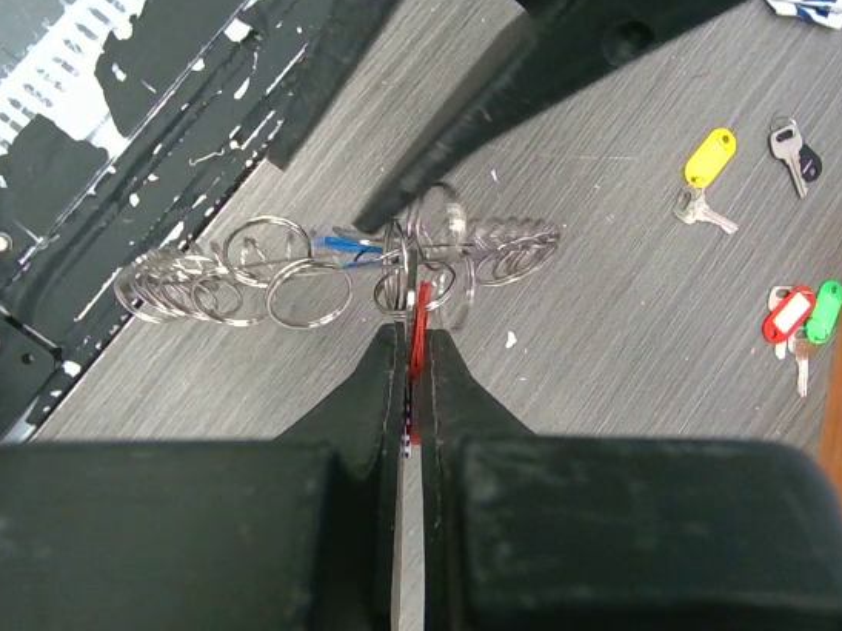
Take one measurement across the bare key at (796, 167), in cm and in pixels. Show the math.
Physical size: about 5.1 cm
Endpoints: (779, 127), (806, 191)
Size in pixels = sqrt((806 - 779)^2 + (191 - 127)^2) = 69 px
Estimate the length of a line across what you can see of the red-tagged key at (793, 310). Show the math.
Physical size: about 4.9 cm
Endpoints: (767, 339), (812, 290)
Size in pixels = sqrt((812 - 767)^2 + (339 - 290)^2) = 67 px
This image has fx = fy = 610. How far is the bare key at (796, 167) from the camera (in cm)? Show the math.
Distance = focal length * physical size / size in pixels = 610 * 5.1 / 69 = 45.1 cm
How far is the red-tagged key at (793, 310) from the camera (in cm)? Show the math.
Distance = focal length * physical size / size in pixels = 610 * 4.9 / 67 = 44.6 cm
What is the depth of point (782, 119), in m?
0.429
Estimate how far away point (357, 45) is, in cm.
12.6
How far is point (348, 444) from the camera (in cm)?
7.8
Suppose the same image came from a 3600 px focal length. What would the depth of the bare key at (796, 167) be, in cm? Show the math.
Distance = focal length * physical size / size in pixels = 3600 * 5.1 / 69 = 266.1 cm
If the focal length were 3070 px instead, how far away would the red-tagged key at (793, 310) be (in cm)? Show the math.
Distance = focal length * physical size / size in pixels = 3070 * 4.9 / 67 = 224.5 cm
